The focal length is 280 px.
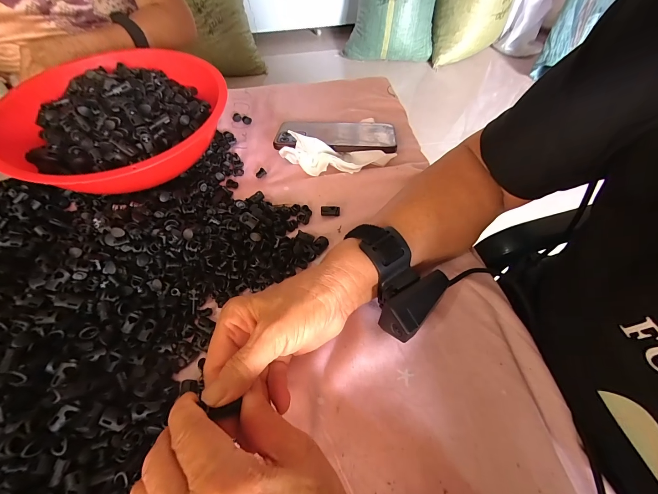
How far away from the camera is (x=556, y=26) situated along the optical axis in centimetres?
123.6

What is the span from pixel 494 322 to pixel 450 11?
162.3 cm

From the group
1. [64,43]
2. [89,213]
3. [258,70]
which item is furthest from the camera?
[258,70]

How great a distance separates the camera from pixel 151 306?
0.889 feet

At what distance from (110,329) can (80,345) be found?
0.072 ft

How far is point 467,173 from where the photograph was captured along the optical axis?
271 millimetres

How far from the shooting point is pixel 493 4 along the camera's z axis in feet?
4.152

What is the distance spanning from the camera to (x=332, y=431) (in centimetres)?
22.9

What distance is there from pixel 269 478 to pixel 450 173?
27.2 centimetres

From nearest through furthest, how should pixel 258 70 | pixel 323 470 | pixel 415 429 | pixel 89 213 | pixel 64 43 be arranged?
1. pixel 323 470
2. pixel 415 429
3. pixel 89 213
4. pixel 64 43
5. pixel 258 70

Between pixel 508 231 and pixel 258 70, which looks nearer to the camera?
pixel 508 231

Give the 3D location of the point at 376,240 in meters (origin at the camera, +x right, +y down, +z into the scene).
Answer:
(0.040, -0.005, 0.239)

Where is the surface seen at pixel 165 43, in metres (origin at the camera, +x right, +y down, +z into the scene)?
(-0.317, -0.393, 0.550)

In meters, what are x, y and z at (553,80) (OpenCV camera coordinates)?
(0.180, -0.133, 0.228)

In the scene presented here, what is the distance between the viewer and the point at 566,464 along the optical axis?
0.746ft

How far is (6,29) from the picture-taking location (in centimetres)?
46.6

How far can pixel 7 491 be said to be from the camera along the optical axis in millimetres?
182

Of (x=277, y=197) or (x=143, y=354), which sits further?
(x=277, y=197)

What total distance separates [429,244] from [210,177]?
0.918 ft

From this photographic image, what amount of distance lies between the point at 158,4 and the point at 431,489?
786mm

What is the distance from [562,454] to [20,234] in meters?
0.562

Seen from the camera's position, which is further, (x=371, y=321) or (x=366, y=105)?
(x=366, y=105)

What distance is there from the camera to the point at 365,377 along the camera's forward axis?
0.812ft
